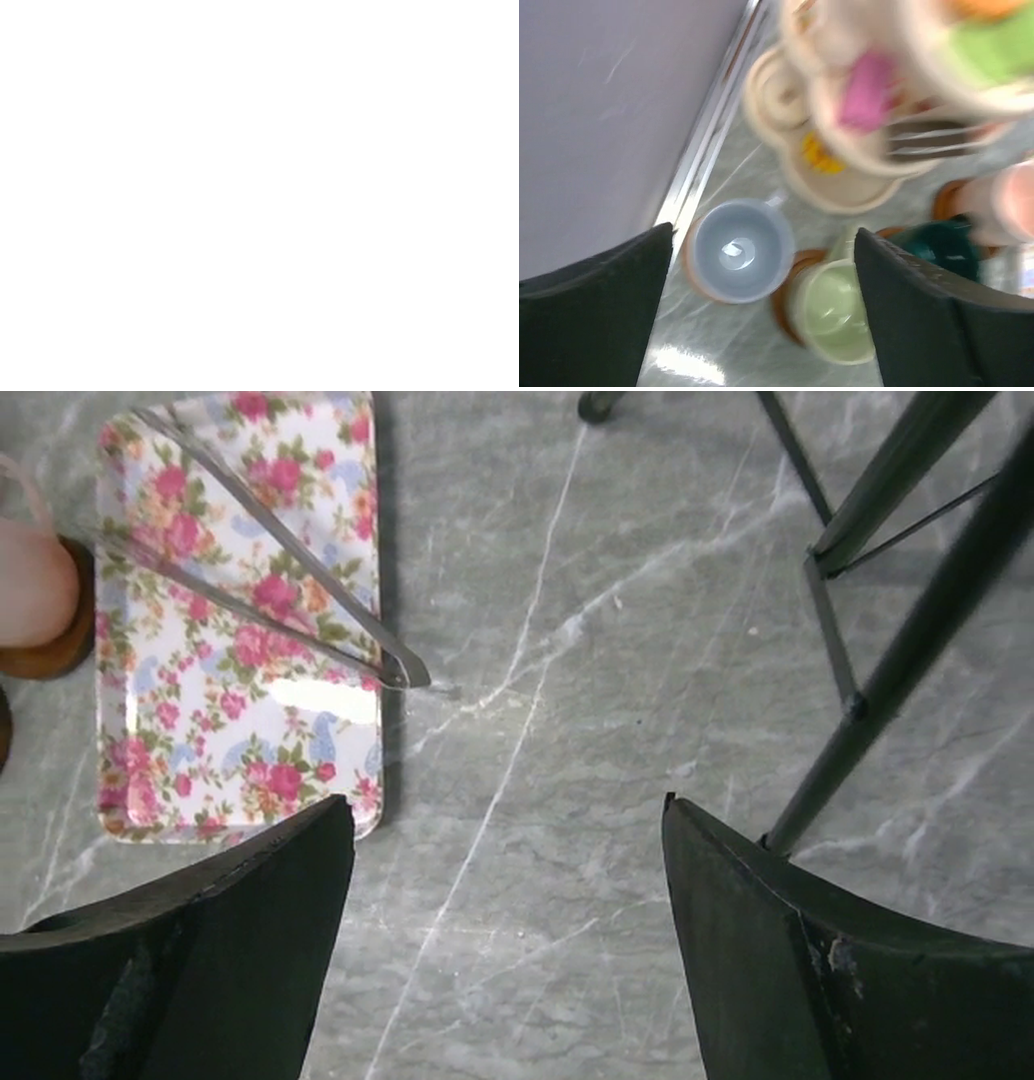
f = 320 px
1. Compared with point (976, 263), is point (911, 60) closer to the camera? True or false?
True
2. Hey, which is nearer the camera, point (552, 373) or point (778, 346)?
Point (552, 373)
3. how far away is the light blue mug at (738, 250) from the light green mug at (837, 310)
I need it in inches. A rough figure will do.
5 inches
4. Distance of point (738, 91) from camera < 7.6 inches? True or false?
False
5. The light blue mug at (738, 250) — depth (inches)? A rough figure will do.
13 inches
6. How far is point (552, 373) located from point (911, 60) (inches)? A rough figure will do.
8 inches
